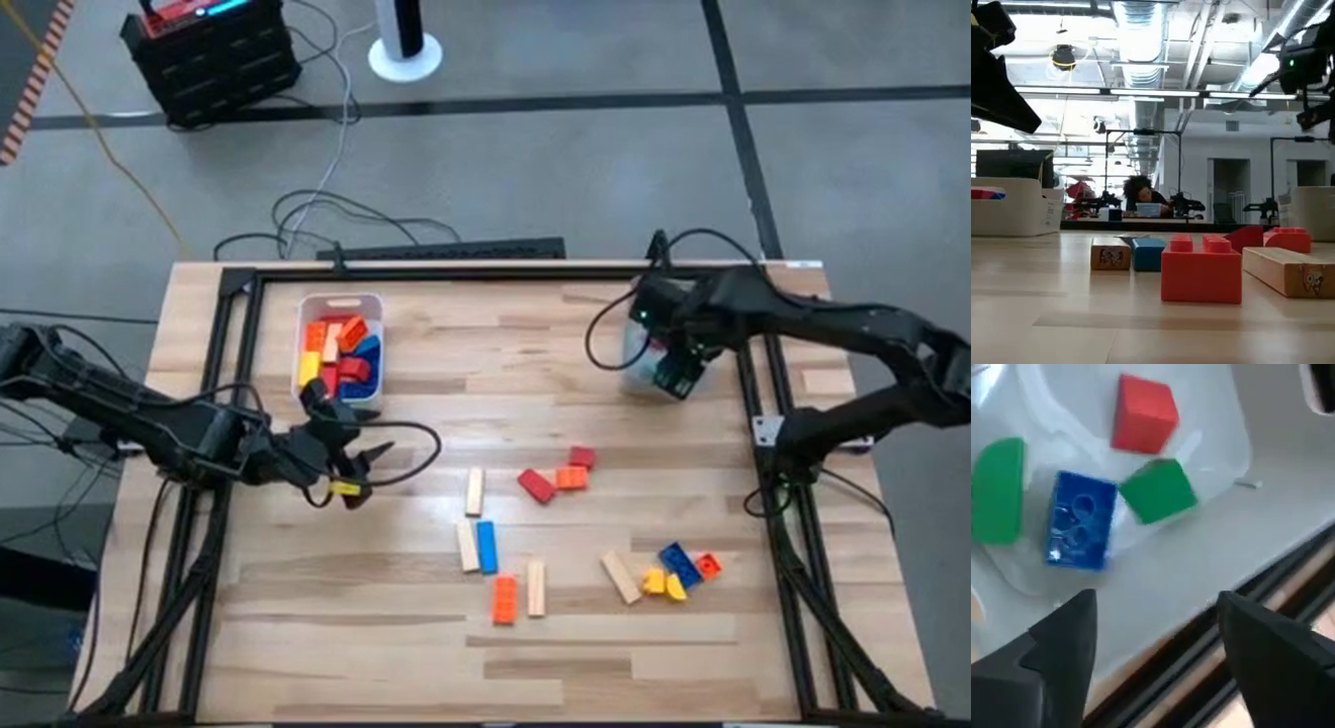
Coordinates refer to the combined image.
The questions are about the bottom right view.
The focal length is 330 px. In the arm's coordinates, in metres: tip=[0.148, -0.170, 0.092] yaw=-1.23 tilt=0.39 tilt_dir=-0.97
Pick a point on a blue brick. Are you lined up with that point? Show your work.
Blue brick: pixel (1080, 521)
Where the gripper would land: (1103, 552)
Offset right in the image ≈ -0.012 m
Offset up in the image ≈ 0.018 m
Image right, in the arm's axes = (cos(yaw), sin(yaw)) = (cos(-1.23), sin(-1.23)) = (0.334, -0.942)
Image up, in the arm's axes = (-sin(yaw), cos(yaw)) = (0.942, 0.334)
Move = offset right × image right + offset up × image up = -0.012 × (0.334, -0.942) + 0.018 × (0.942, 0.334) = (0.013, 0.017) m
Target = tip + move = (0.148, -0.170) + (0.013, 0.017) = (0.161, -0.153) m
Length of the move = √(0.013² + 0.017²) = 0.021 m
Lined up (within 0.02 m)? 0.021 ≥ 0.02, so no
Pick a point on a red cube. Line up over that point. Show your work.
Red cube: pixel (1144, 414)
Where the gripper would land: (1103, 552)
Offset right in the image ≈ 0.026 m
Offset up in the image ≈ 0.070 m
Image right, in the arm's axes = (cos(yaw), sin(yaw)) = (cos(-1.23), sin(-1.23)) = (0.334, -0.942)
Image up, in the arm's axes = (-sin(yaw), cos(yaw)) = (0.942, 0.334)
Move = offset right × image right + offset up × image up = 0.026 × (0.334, -0.942) + 0.070 × (0.942, 0.334) = (0.075, -0.001) m
Target = tip + move = (0.148, -0.170) + (0.075, -0.001) = (0.223, -0.171) m
Length of the move = √(0.075² + (-0.001)²) = 0.075 m
Lined up before moving (within 0.02 m)? 0.075 ≥ 0.02, so no
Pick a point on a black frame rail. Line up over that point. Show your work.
Black frame rail: pixel (1330, 588)
Where the gripper would land: (1103, 552)
Offset right in the image ≈ 0.206 m
Offset up in the image ≈ -0.058 m
Image right, in the arm's axes = (cos(yaw), sin(yaw)) = (cos(-1.23), sin(-1.23)) = (0.334, -0.942)
Image up, in the arm's axes = (-sin(yaw), cos(yaw)) = (0.942, 0.334)
Move = offset right × image right + offset up × image up = 0.206 × (0.334, -0.942) + (-0.058) × (0.942, 0.334) = (0.014, -0.213) m
Target = tip + move = (0.148, -0.170) + (0.014, -0.213) = (0.162, -0.383) m
Length of the move = √(0.014² + (-0.213)²) = 0.213 m
Lined up before moving (within 0.02 m)? 0.213 ≥ 0.02, so no
